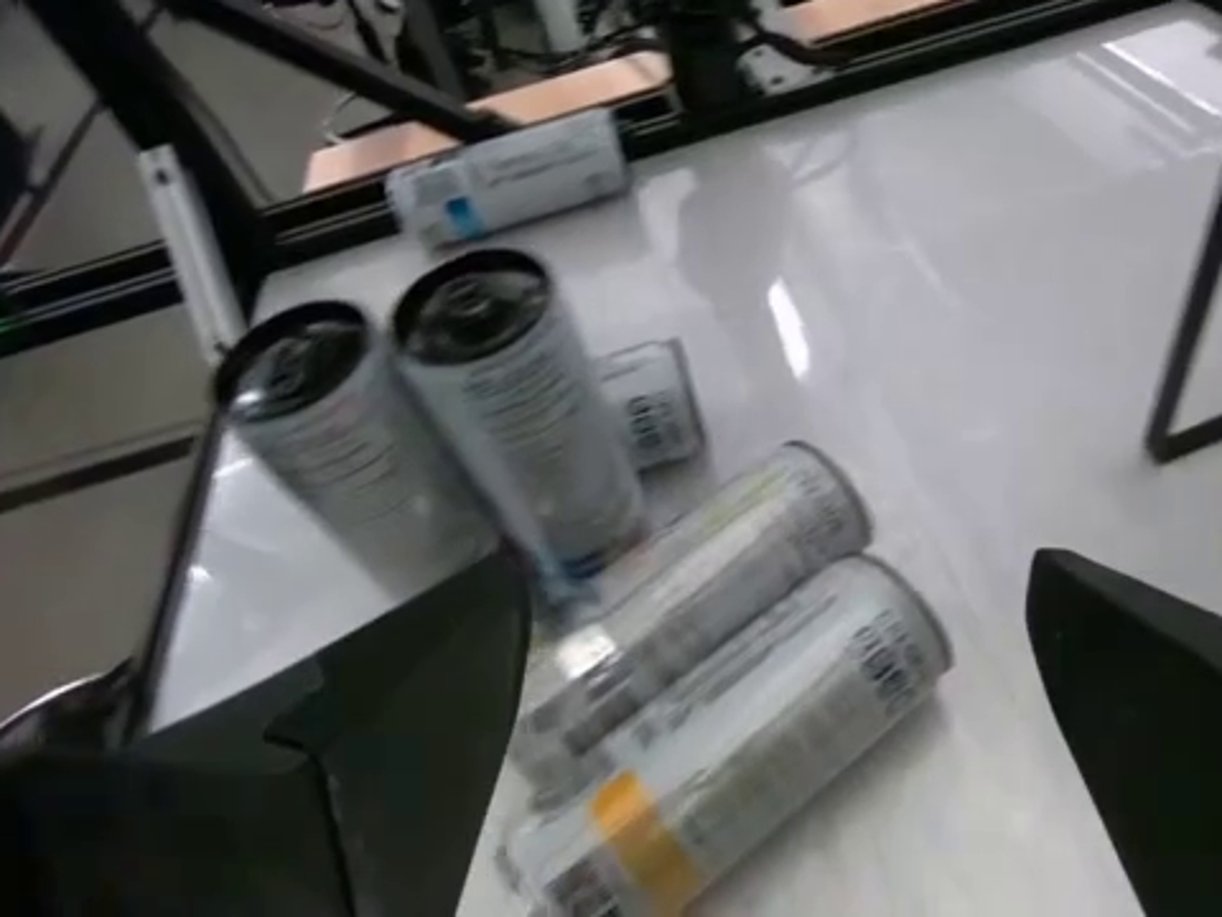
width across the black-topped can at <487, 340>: 5 cm.
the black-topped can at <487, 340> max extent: 12 cm.
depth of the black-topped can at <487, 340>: 25 cm.
